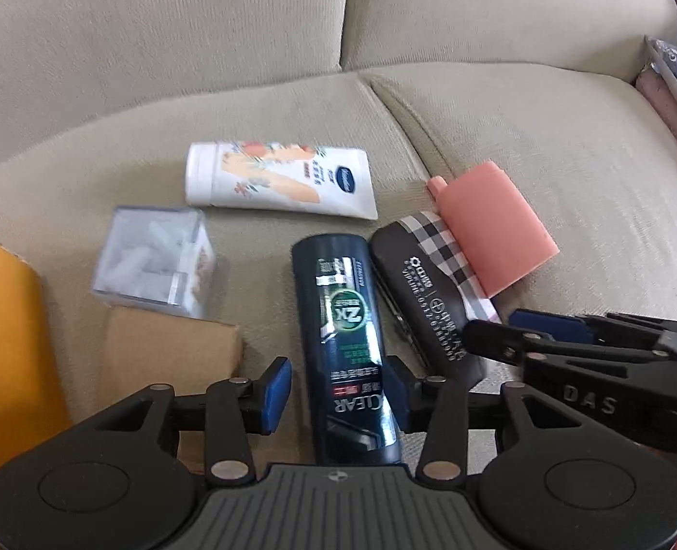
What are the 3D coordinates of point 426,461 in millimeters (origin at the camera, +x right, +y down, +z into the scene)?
(18, 37, 63)

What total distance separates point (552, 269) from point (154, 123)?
311 mm

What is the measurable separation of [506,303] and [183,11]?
314 millimetres

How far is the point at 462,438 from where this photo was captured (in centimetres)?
7.0

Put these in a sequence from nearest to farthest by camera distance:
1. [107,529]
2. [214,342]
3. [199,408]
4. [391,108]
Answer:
[107,529], [199,408], [214,342], [391,108]

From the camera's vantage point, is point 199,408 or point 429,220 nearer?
point 199,408

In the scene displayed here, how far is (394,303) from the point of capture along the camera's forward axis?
0.581 ft

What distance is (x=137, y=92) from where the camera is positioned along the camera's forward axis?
0.783 ft

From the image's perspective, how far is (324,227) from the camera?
20.0 cm

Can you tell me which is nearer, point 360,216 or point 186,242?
point 186,242

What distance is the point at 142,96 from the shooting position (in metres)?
0.242

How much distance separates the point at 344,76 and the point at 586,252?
25.2cm

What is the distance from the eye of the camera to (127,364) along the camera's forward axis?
119mm

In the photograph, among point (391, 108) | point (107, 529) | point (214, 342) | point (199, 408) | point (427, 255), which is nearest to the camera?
point (107, 529)

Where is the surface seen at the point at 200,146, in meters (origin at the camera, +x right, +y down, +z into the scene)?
(-0.077, -0.073, 0.181)

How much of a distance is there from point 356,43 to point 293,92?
8.0cm

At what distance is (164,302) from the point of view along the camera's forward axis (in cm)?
13.0

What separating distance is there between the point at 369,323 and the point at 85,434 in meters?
0.113

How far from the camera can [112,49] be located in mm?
200

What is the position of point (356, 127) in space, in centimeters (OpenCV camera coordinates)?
(1.3, -10.9, 24.7)

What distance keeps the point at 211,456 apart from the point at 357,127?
23.8cm

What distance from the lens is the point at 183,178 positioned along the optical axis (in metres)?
0.206

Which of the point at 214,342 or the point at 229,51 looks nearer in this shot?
the point at 214,342
